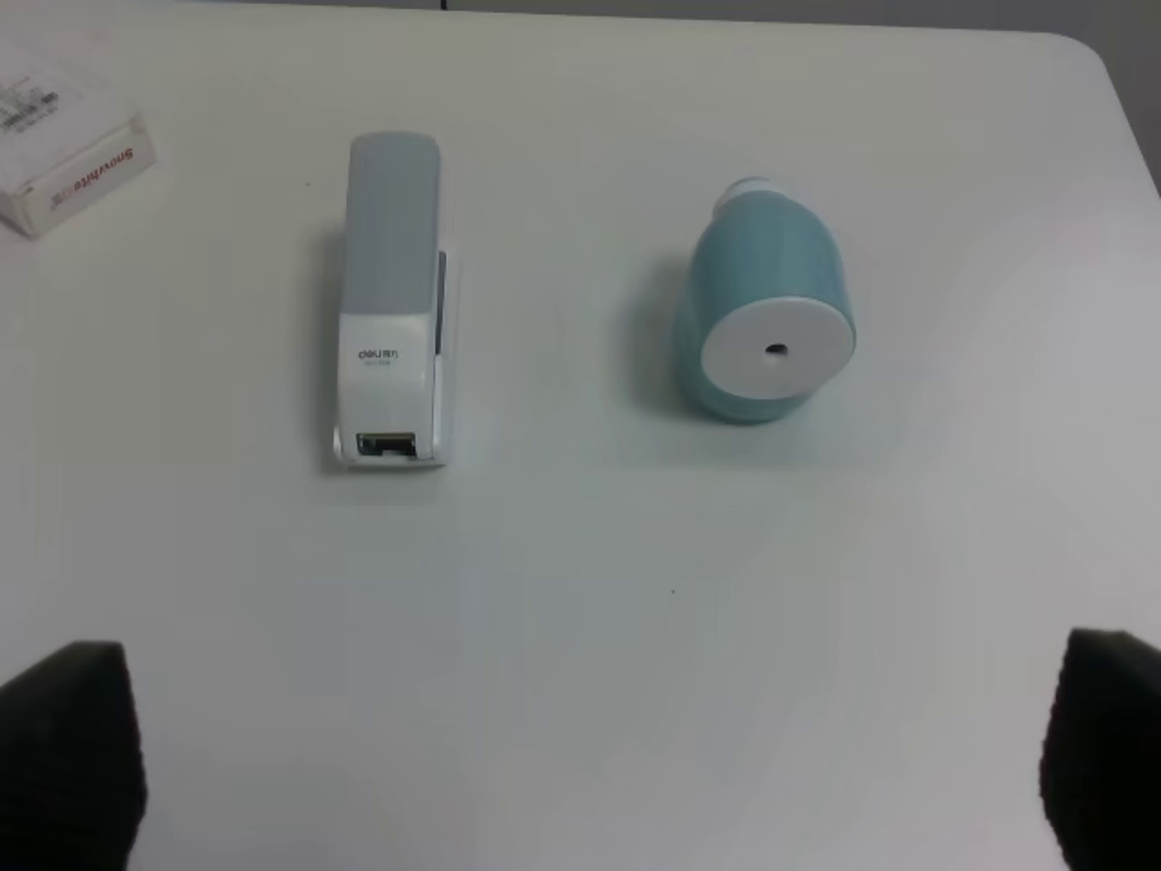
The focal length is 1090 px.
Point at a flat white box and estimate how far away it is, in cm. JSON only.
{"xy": [64, 147], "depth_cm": 52.6}
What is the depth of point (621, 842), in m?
0.37
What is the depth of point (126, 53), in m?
0.62
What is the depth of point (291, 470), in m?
0.46
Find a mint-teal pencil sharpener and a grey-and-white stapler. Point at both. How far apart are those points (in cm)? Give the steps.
Mint-teal pencil sharpener: at (766, 325), depth ~ 41.0 cm
Grey-and-white stapler: at (394, 325), depth ~ 42.7 cm
Difference in the image plane ~ 14.2 cm
Depth difference = 42.7 - 41.0 = 1.7 cm
Straight-line distance = sqrt(difference in the image plane**2 + depth difference**2) = sqrt(14.2**2 + 1.7**2) = 14.3 cm
